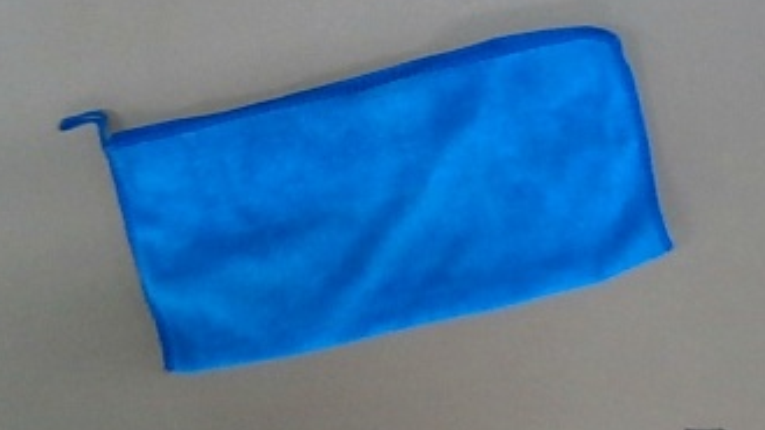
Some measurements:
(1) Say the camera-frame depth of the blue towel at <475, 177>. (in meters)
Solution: ~0.506m.
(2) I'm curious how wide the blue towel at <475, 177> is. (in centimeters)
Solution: ~14.8cm.
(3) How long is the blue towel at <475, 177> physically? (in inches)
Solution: ~11.6in.
